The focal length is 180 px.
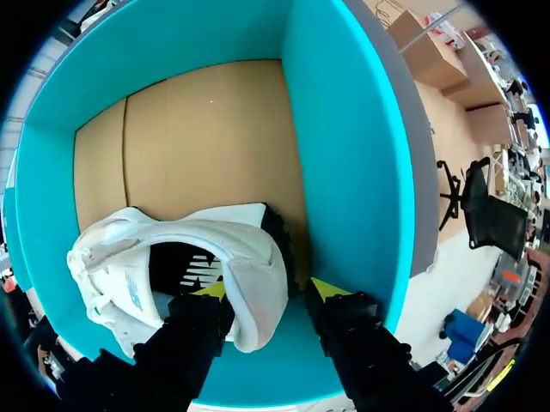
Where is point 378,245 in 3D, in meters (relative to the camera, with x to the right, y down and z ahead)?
(0.045, 0.015, 0.068)

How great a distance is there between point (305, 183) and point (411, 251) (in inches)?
5.12

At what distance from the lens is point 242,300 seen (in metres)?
0.07

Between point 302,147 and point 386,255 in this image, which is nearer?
point 386,255

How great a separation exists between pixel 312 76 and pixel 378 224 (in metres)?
0.11

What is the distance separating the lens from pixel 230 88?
16.5 cm

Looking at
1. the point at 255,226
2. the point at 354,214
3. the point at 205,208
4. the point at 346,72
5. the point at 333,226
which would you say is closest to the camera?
the point at 346,72

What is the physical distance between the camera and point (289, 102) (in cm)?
17.1

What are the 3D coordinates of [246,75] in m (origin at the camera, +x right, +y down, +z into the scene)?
(-0.031, -0.154, 0.163)

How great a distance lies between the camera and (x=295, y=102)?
6.12 inches

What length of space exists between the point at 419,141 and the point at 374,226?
0.24 m

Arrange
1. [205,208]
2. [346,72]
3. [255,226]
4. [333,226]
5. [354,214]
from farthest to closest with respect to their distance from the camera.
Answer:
[205,208] → [255,226] → [333,226] → [354,214] → [346,72]

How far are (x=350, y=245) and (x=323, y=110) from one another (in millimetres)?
84

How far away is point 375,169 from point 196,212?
16.2 cm

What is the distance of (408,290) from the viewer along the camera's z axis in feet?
0.73

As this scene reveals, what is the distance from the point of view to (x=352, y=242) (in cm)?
9.3

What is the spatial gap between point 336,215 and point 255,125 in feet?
0.40

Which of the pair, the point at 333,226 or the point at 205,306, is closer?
the point at 205,306

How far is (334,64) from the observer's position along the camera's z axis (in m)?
0.07

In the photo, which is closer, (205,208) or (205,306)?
(205,306)

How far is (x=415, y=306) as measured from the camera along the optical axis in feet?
0.76

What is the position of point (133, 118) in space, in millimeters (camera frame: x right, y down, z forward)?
(-178, -118, 158)

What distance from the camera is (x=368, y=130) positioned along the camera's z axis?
0.202 ft
